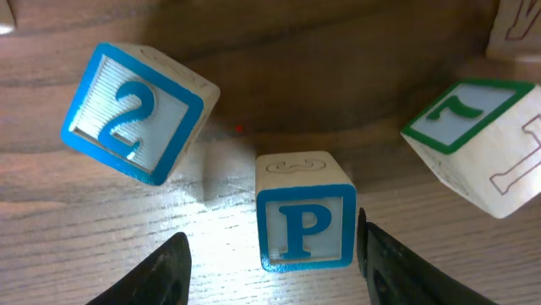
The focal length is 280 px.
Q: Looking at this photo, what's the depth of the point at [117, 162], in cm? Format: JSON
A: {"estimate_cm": 7.3}
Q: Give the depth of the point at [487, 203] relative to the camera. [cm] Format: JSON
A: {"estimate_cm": 8.2}
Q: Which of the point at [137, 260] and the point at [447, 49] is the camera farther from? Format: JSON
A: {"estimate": "point at [137, 260]"}
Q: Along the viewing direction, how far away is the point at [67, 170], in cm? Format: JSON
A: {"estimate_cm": 10.6}
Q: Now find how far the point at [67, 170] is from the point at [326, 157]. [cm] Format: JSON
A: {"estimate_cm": 10.0}
